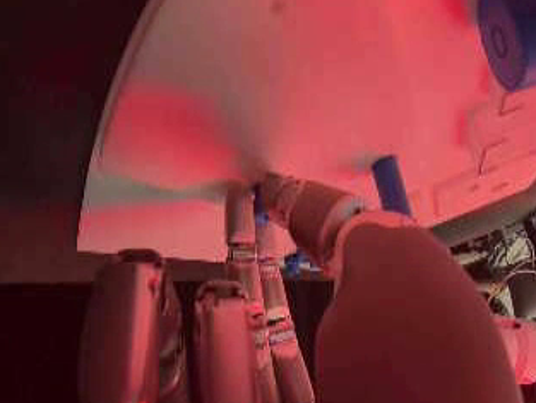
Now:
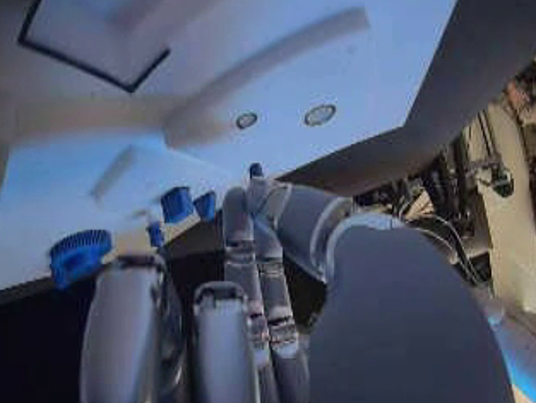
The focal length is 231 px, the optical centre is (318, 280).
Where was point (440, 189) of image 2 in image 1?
out of view
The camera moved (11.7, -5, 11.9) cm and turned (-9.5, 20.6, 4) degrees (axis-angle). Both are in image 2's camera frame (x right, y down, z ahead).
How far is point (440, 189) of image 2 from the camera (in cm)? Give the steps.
Match in image 1: out of view, so can't triangulate
Depth by eye ≈ 54.3 cm
